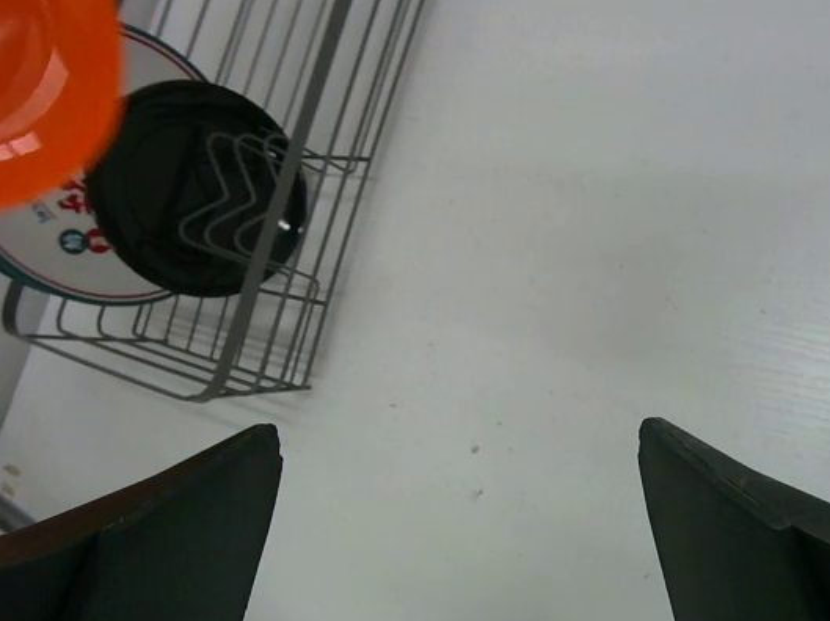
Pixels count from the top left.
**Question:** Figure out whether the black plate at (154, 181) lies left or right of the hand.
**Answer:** left

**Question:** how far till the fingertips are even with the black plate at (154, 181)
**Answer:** around 0.271 m

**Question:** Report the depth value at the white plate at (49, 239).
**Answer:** around 0.429 m

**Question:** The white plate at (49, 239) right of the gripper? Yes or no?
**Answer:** no

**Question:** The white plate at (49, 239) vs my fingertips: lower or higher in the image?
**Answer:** higher

